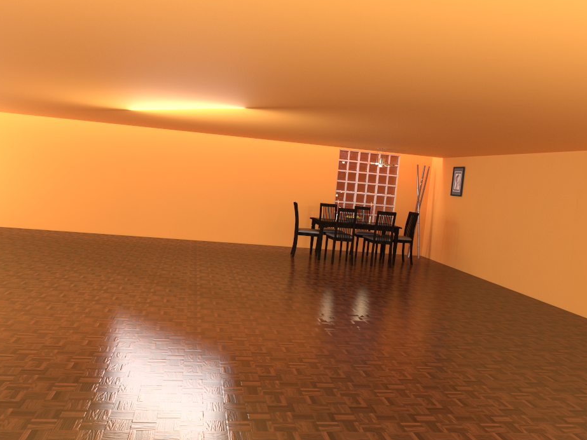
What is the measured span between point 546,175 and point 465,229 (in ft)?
6.52

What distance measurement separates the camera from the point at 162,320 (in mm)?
4210

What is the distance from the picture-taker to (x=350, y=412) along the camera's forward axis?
280 cm

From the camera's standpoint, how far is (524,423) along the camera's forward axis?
2852mm

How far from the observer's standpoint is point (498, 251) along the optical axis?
7.45 m

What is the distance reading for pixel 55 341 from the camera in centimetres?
349

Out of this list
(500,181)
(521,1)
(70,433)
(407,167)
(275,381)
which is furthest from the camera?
(407,167)

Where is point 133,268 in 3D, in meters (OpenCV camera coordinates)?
(-1.76, 0.54, 6.21)

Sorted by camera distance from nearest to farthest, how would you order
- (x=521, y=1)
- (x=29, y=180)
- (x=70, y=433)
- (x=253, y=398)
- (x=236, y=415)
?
(x=521, y=1)
(x=70, y=433)
(x=236, y=415)
(x=253, y=398)
(x=29, y=180)

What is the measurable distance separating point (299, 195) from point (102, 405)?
7.02m

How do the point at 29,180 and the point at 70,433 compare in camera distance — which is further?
the point at 29,180

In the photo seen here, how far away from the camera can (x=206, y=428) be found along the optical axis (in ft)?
8.18

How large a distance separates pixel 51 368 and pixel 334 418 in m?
1.55

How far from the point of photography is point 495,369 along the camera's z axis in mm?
3713

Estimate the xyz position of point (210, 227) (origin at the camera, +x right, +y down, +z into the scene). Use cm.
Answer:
(-137, 13, 927)

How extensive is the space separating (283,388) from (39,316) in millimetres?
2001

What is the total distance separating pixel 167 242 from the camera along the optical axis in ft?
28.4

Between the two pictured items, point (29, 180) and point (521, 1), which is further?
point (29, 180)

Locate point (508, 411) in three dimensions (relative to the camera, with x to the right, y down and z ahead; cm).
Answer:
(116, 103, 300)

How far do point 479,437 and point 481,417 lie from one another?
0.86 feet

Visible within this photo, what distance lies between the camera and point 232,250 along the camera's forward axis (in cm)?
838

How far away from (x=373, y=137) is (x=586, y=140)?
2352mm

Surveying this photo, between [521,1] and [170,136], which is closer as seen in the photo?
[521,1]
